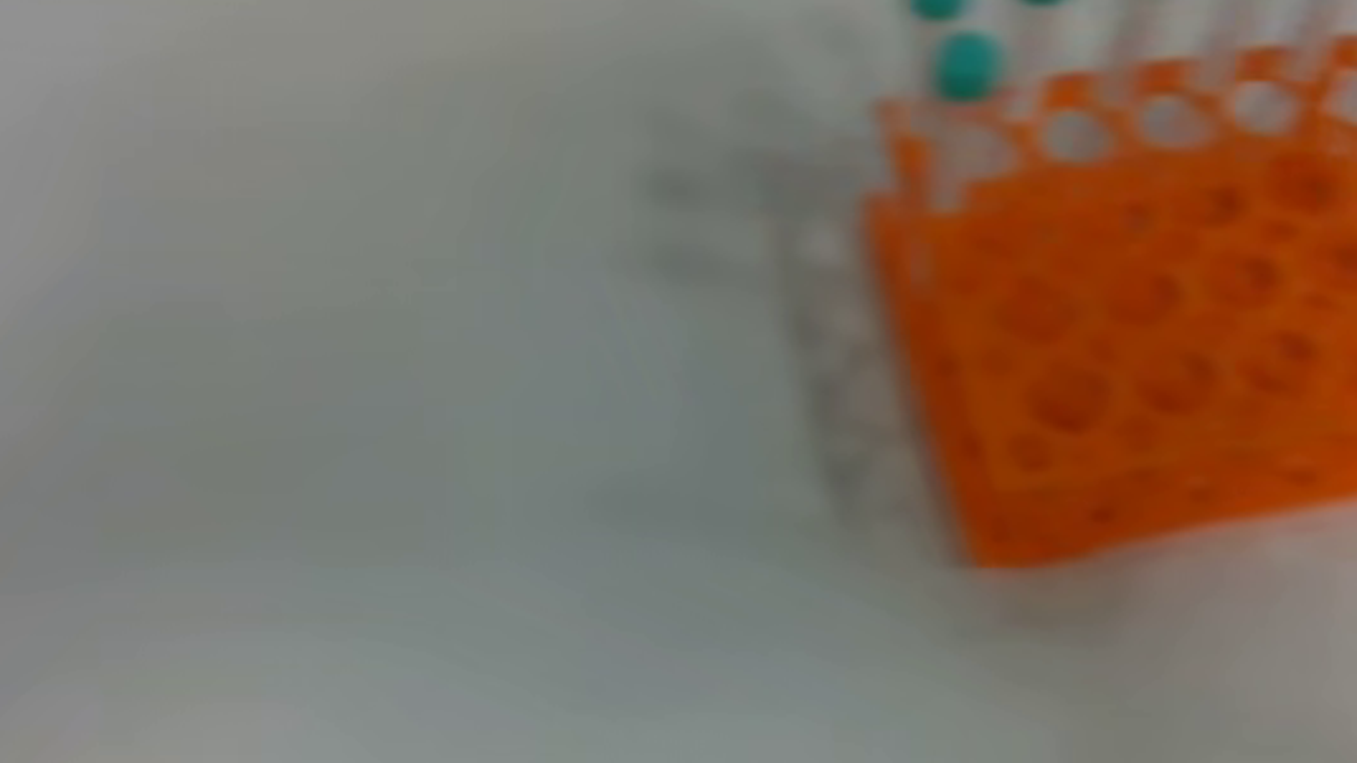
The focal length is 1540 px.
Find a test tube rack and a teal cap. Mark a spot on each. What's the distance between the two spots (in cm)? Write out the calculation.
Test tube rack: pixel (1269, 305), depth ≈ 51.2 cm
Teal cap: pixel (970, 57), depth ≈ 47.1 cm
Gap across the image ≈ 12.6 cm
Depth gap = 51.2 - 47.1 = 4.1 cm
Total distance = √(gap across the image² + depth gap²) = √(12.6² + 4.1²) = 13.3 cm
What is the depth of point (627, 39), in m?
0.647
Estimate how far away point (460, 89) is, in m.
0.628
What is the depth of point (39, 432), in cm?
53.2
